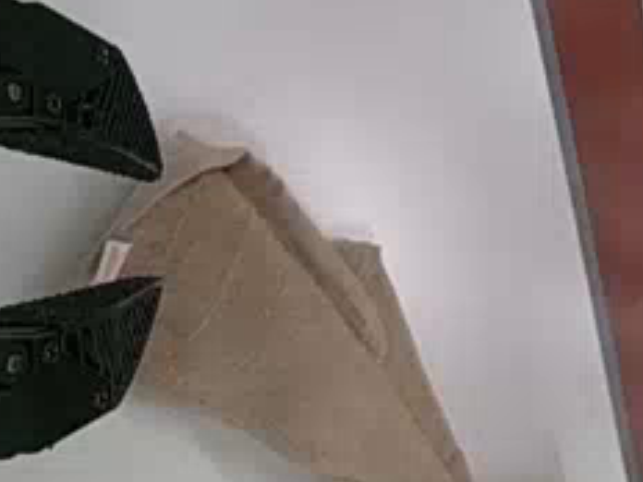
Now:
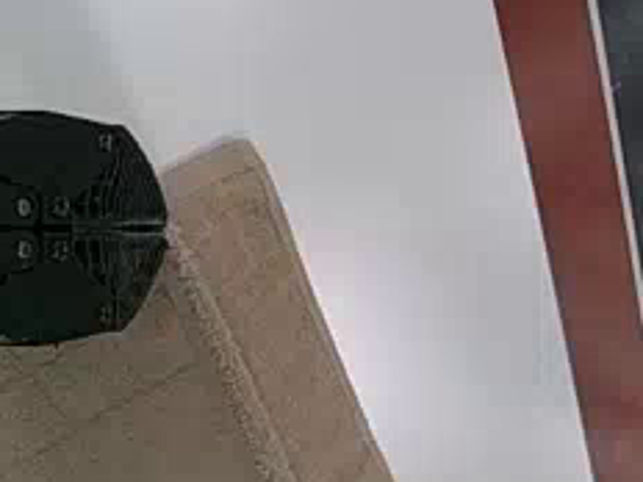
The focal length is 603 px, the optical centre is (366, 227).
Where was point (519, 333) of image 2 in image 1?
[518, 179]
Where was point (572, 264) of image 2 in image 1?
[594, 132]
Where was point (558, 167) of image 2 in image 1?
[582, 28]
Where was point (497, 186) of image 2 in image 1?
[492, 16]
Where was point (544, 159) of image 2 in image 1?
[567, 19]
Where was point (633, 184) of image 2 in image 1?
out of view
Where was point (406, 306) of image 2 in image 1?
[387, 144]
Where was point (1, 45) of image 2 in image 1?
out of view
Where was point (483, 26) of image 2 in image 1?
out of view
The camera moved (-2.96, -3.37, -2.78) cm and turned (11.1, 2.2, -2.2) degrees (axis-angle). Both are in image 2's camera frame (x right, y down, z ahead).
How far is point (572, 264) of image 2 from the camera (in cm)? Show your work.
Same point in image 1: (594, 132)
Lens distortion: small
Without the rotation = (594, 132) rotated by (-11.1, -2.2, 2.2) degrees = (567, 258)
Disparity in y = 258 - 264 = -6 px, too small to triangulate
Estimated depth ≈ 253.9 cm
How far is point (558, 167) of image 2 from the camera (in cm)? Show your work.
Same point in image 1: (582, 28)
Lens distortion: small
Without the rotation = (582, 28) rotated by (-11.1, -2.2, 2.2) degrees = (553, 160)
Disparity in y = 160 - 167 = -7 px, too small to triangulate
Estimated depth ≈ 245.7 cm
